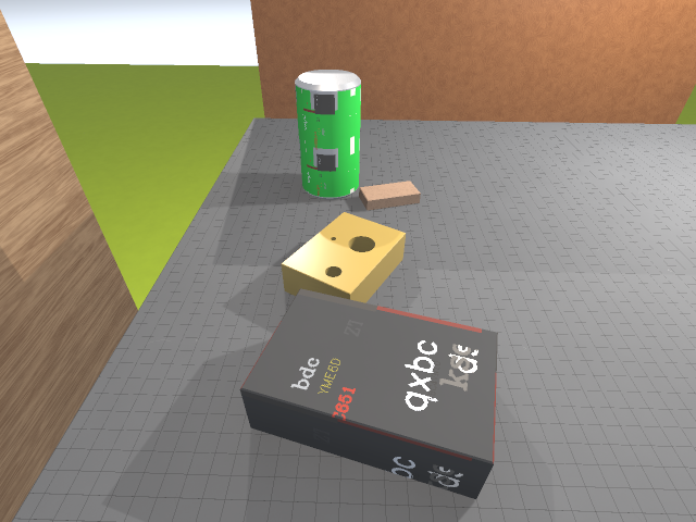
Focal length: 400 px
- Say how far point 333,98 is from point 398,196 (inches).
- ~5 inches
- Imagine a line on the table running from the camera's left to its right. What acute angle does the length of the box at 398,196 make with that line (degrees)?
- ~16°
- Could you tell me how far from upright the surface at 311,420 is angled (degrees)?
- ~0°
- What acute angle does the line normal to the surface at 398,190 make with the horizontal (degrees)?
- ~88°
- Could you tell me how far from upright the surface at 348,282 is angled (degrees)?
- ~90°
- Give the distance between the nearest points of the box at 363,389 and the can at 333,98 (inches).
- ~7 inches
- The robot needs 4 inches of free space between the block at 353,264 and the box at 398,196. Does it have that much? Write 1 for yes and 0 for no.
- 0
